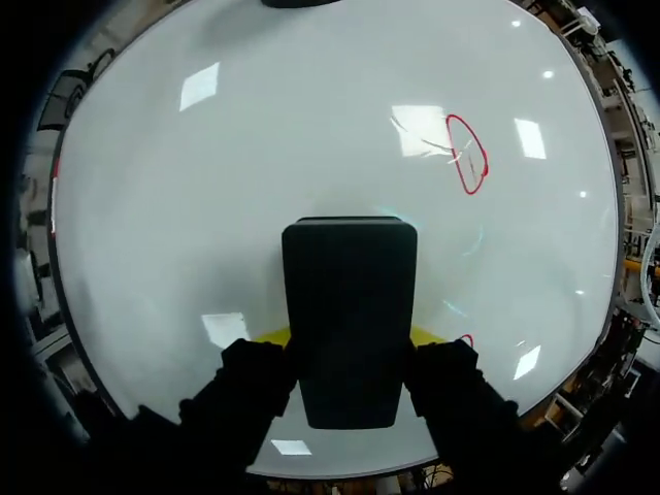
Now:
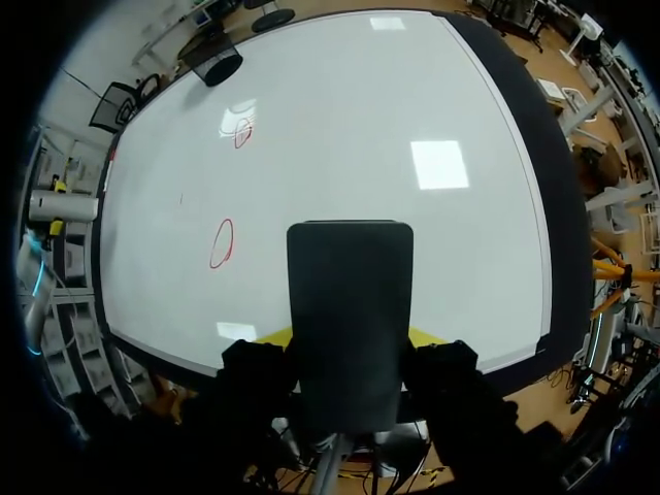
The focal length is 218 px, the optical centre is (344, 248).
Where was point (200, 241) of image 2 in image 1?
hidden
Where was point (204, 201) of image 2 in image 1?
hidden
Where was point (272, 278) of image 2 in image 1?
[504, 375]
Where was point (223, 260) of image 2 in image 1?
hidden
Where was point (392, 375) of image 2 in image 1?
on the gripper
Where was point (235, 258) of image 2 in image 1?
hidden
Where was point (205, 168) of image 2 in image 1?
hidden
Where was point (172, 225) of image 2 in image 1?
hidden
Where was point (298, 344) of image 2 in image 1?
on the gripper
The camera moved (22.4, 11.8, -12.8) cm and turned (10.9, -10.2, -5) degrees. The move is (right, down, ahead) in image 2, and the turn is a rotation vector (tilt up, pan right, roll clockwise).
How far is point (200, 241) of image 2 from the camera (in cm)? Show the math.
Match in image 1: hidden, so can't triangulate
Depth by eye ≈ 22.4 cm
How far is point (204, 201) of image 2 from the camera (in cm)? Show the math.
Match in image 1: hidden, so can't triangulate
Depth by eye ≈ 22.6 cm
